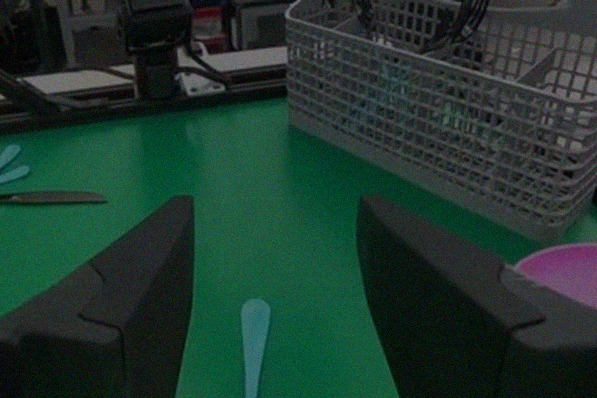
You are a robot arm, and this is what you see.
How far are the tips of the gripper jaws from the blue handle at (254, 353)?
11.3 inches.
